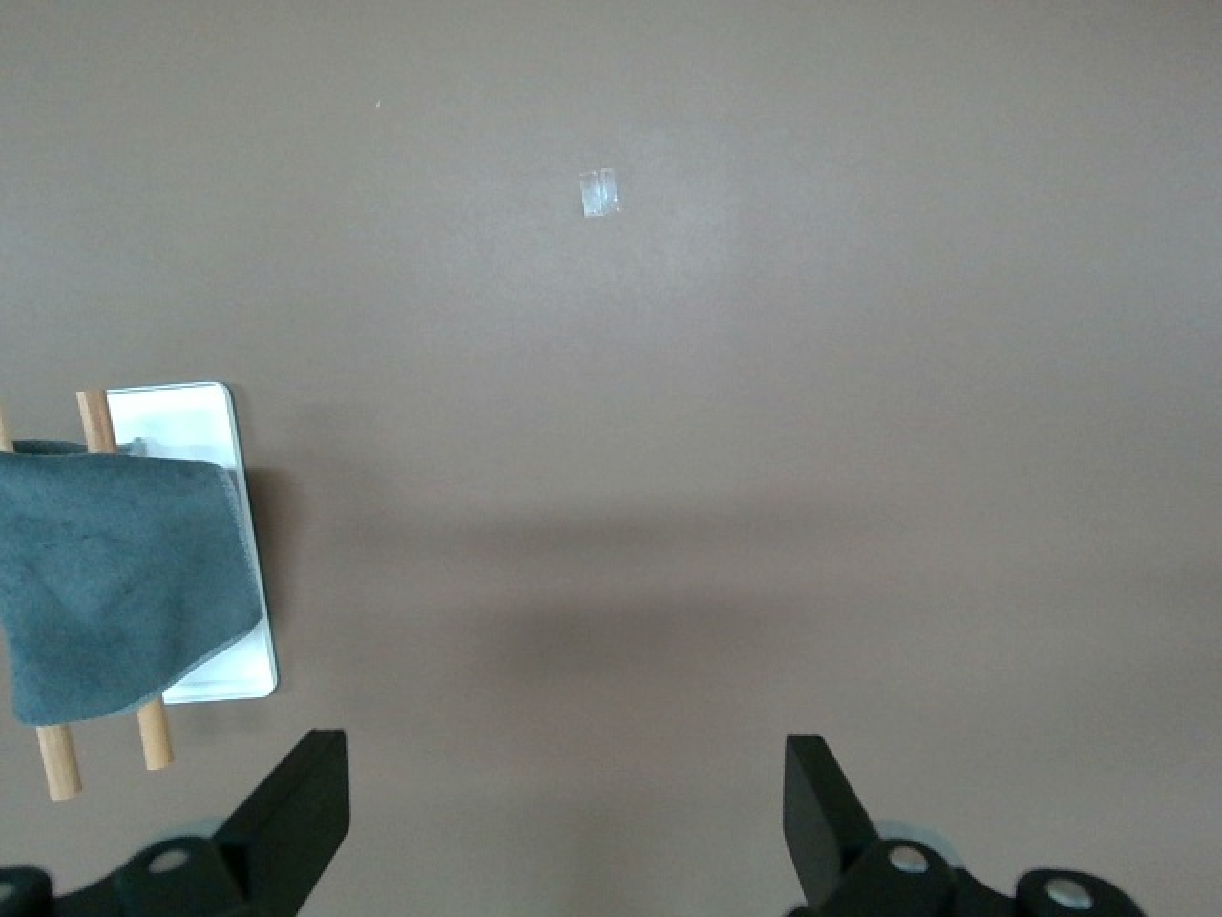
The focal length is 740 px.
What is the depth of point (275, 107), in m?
0.503
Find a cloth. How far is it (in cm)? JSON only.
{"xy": [128, 577], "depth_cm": 44.5}
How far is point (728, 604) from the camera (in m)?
0.556
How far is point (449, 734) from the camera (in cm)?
57.7
